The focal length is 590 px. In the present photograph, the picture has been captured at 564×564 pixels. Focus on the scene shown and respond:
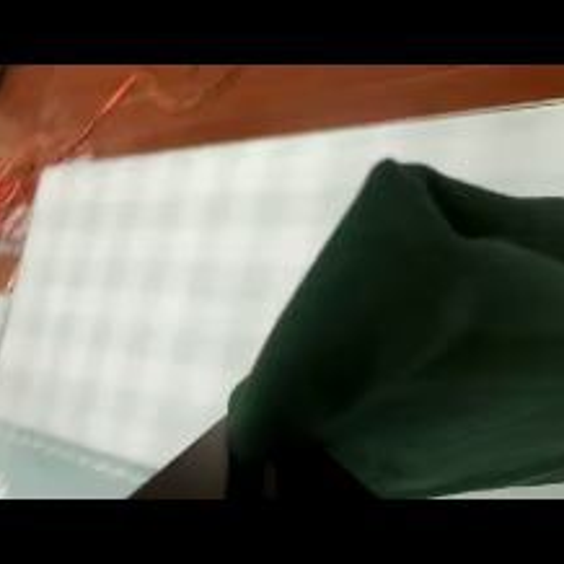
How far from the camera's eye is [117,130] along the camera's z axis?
81.0 cm

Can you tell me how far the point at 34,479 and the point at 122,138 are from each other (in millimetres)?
477

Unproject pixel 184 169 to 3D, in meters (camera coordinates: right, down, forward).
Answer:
(-0.117, -0.135, 0.715)

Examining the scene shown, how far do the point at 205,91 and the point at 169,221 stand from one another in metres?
0.162

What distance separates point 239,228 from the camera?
64.9 cm

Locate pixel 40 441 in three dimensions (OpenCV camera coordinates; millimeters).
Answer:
(-329, 217, 780)

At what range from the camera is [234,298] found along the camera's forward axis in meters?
0.636

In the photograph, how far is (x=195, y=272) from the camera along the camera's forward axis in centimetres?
67.6

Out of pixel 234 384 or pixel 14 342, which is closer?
pixel 234 384

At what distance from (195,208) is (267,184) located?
0.104 metres

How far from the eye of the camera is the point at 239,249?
0.643 meters

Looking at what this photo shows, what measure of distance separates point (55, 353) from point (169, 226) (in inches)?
10.08

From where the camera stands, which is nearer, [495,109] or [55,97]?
[495,109]

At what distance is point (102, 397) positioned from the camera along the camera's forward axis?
72.6cm

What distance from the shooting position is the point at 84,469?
72.0 centimetres

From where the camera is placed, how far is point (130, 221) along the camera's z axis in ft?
2.486

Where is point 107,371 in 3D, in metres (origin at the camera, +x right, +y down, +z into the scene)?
(-0.220, 0.112, 0.730)

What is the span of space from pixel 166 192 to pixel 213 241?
108mm

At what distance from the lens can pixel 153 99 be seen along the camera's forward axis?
2.557ft

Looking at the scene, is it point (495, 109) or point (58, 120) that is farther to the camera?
point (58, 120)

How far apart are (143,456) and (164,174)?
13.48 inches
